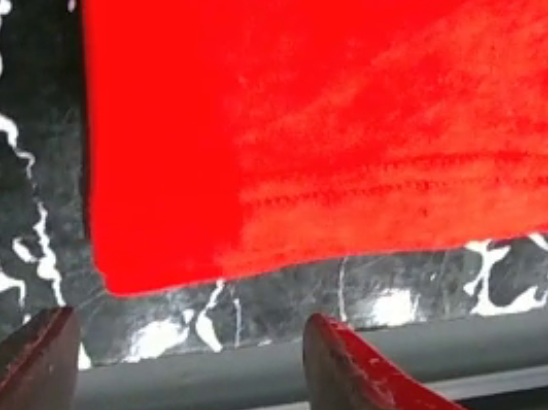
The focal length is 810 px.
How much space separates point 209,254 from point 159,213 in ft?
0.057

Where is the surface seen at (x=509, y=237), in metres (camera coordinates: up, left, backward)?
(-0.009, -0.062, -0.219)

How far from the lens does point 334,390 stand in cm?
12.4

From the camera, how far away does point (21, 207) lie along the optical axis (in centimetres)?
17.0

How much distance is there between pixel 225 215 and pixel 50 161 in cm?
4.2

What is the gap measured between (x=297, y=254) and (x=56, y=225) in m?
0.059

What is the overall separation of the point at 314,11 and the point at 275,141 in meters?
0.029

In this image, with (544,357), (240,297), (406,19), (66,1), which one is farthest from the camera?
(544,357)

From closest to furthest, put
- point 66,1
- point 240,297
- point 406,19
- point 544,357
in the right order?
point 66,1
point 406,19
point 240,297
point 544,357

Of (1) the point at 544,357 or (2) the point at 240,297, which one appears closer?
(2) the point at 240,297

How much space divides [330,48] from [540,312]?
0.113 meters

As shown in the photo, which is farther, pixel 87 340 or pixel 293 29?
pixel 87 340

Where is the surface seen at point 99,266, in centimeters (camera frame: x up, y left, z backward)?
(-1.4, 4.0, -18.1)

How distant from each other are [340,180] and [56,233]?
6.7 cm

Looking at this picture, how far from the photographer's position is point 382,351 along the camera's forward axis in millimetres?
227

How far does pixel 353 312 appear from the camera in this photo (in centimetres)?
21.5

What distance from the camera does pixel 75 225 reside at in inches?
6.94

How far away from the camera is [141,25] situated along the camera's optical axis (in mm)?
157

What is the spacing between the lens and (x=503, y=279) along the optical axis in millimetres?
226

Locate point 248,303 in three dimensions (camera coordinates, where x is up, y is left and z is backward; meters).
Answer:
(-0.025, 0.007, -0.202)

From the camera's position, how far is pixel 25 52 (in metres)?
0.155

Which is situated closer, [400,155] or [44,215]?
[44,215]

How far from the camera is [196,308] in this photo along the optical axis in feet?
0.649
